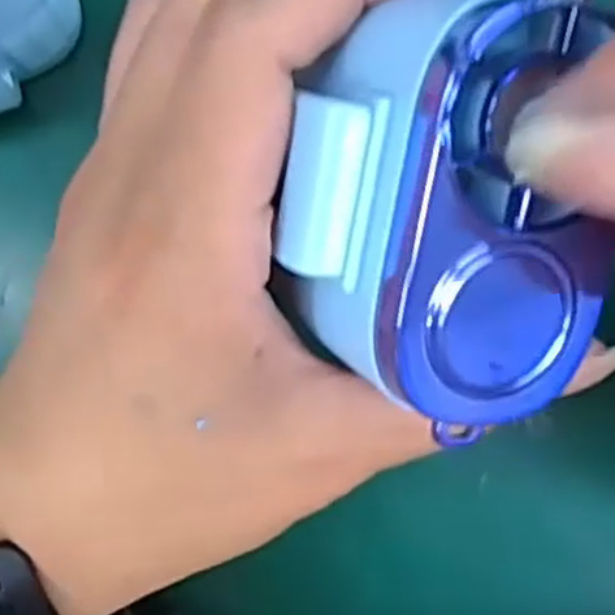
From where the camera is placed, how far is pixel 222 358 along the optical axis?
151 mm

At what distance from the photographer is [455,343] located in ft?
0.475

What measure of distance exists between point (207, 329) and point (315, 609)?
0.113 metres

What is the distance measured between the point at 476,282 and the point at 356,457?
4.5 cm

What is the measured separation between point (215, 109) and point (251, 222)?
0.062ft

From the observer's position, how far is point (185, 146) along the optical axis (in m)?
0.145

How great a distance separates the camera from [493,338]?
14.7cm

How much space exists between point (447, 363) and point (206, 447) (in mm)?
43

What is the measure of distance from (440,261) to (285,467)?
0.049 m

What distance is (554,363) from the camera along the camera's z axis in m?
0.152

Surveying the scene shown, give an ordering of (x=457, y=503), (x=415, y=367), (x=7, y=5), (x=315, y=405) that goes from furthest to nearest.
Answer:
1. (x=457, y=503)
2. (x=7, y=5)
3. (x=315, y=405)
4. (x=415, y=367)

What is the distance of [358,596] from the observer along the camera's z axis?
238mm

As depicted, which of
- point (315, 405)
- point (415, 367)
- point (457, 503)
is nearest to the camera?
point (415, 367)

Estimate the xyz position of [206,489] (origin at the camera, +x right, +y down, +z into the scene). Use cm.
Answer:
(-1.8, 3.1, 15.9)

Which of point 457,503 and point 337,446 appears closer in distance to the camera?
point 337,446

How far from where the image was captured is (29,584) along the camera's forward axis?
0.171 metres

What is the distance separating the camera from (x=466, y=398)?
0.148 m

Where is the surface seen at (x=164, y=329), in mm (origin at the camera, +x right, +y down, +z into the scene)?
(-23, 4, 147)

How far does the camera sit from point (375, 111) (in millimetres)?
140

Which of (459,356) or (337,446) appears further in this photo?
(337,446)

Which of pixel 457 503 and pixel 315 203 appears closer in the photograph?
pixel 315 203

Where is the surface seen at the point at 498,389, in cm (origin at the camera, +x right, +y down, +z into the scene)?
(3.0, 1.3, 15.0)

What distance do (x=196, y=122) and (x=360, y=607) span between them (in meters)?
0.145
